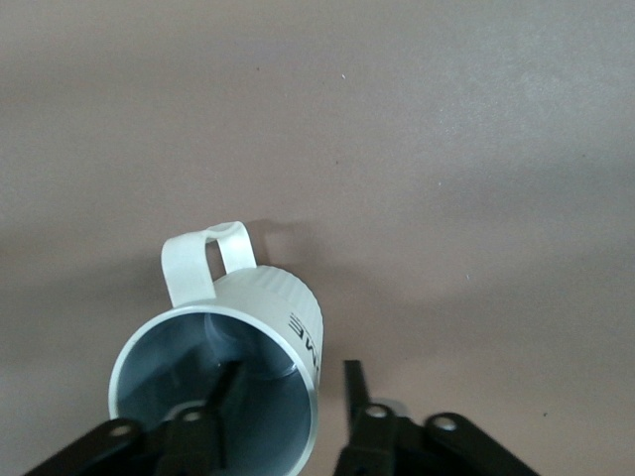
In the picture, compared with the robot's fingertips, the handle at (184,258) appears higher.
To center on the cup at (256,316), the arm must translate left.
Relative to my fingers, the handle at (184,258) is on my left.
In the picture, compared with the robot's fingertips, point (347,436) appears lower.
